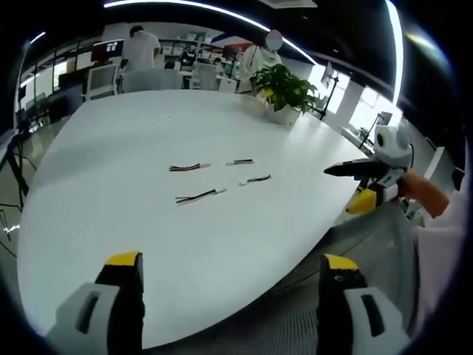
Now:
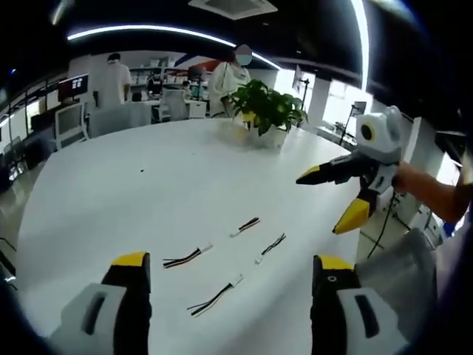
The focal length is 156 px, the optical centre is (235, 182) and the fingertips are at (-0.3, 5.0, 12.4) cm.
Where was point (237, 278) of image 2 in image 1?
[221, 188]
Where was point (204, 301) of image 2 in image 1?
[190, 196]
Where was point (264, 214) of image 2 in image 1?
[259, 160]
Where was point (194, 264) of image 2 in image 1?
[192, 173]
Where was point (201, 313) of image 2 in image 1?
[185, 204]
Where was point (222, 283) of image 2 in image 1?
[209, 189]
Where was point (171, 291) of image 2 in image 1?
[168, 185]
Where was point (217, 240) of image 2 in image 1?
[215, 163]
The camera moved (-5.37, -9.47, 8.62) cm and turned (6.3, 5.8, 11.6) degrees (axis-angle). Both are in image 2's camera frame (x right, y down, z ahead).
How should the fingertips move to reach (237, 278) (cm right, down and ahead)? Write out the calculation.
Same point in image 1: (221, 188)
Lens distortion: too large to triangulate
Depth ≈ 21.0 cm
Right of the camera ≈ 0.3 cm
Down from the camera ≈ 14.9 cm
Offset = (right, down, depth) − fingertips = (0.3, 14.9, 21.0) − (-0.3, 5.0, 12.4) = (0.6, 9.9, 8.6) cm
Between the fingers? no
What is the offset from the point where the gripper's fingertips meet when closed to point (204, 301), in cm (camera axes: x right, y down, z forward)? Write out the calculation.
Same point in image 1: (190, 196)
Lens distortion: too large to triangulate
Depth ≈ 16.8 cm
Right of the camera ≈ -4.4 cm
Down from the camera ≈ 16.6 cm
Offset = (right, down, depth) − fingertips = (-4.4, 16.6, 16.8) − (-0.3, 5.0, 12.4) = (-4.1, 11.6, 4.4) cm
Between the fingers? no
